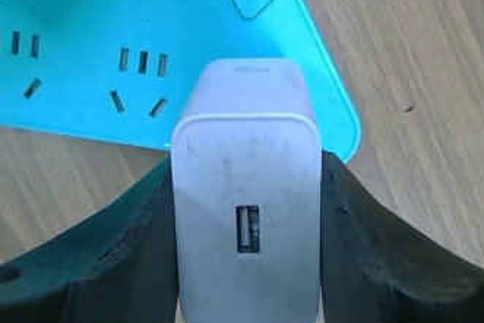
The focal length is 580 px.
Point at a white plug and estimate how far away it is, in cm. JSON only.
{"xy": [244, 142], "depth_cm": 12.1}
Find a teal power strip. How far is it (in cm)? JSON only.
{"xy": [95, 51], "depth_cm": 18.8}
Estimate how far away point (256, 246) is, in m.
0.124
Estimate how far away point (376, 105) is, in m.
0.227
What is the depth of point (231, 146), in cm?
12.1
